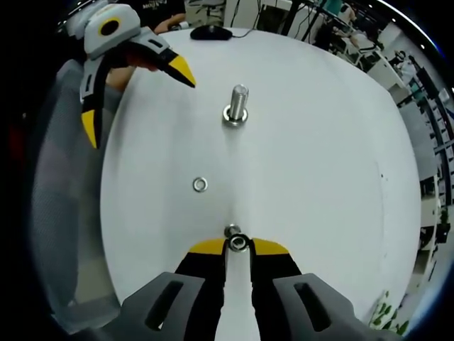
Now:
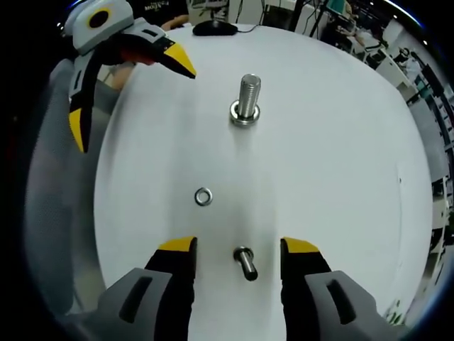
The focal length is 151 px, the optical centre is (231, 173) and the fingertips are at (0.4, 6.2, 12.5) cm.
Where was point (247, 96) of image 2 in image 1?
[237, 102]
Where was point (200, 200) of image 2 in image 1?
[197, 187]
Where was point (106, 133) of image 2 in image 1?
[111, 131]
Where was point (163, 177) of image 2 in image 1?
[165, 169]
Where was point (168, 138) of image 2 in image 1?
[169, 135]
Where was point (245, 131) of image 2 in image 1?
[235, 131]
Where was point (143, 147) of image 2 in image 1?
[147, 143]
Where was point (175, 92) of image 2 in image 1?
[175, 95]
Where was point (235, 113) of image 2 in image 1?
[226, 115]
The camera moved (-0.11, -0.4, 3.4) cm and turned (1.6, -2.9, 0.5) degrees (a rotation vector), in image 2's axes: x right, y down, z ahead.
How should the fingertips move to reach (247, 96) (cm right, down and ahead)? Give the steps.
Match in image 1: (237, 102)
Lens distortion: too large to triangulate
Depth ≈ 13.1 cm
Right of the camera ≈ 1.5 cm
Down from the camera ≈ -7.5 cm
From the fingertips = (right, down, depth) - fingertips = (1.5, -7.5, 13.1) - (0.4, 6.2, 12.5) = (1.1, -13.7, 0.6) cm
Between the fingers? no
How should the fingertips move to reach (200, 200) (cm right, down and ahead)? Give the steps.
Match in image 1: (197, 187)
Lens distortion: small
With the camera's turn undone = (197, 187) rotated by (-1.6, 2.9, -0.5) degrees = (205, 191)
Disparity in y = 191 - 200 = -9 px, too small to triangulate
Depth ≈ 15.5 cm
Right of the camera ≈ -3.4 cm
Down from the camera ≈ 2.8 cm
From the fingertips = (right, down, depth) - fingertips = (-3.4, 2.8, 15.5) - (0.4, 6.2, 12.5) = (-3.8, -3.4, 3.0) cm
Between the fingers? no
